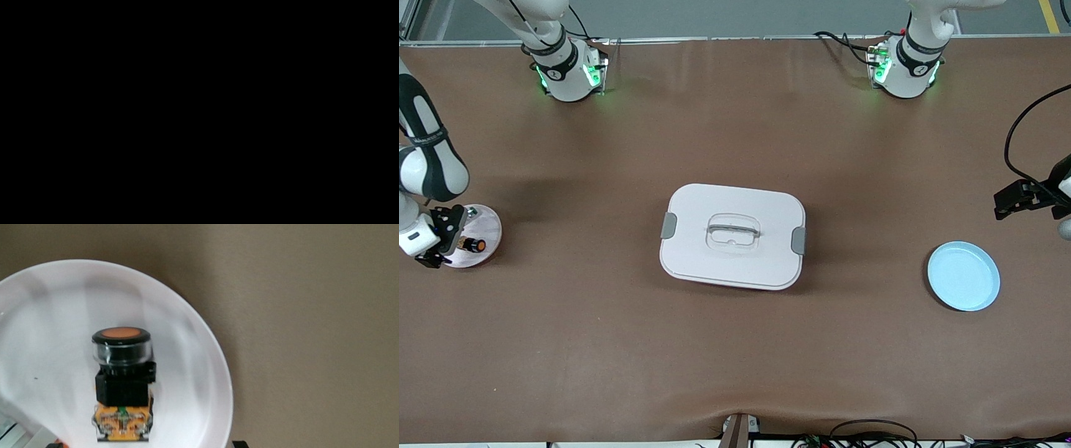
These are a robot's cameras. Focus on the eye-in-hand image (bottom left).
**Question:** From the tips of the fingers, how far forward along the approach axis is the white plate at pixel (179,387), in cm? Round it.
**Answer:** 3

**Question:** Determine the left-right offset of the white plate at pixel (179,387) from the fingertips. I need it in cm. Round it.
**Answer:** 2 right

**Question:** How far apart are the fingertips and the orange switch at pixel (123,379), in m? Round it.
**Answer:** 0.04

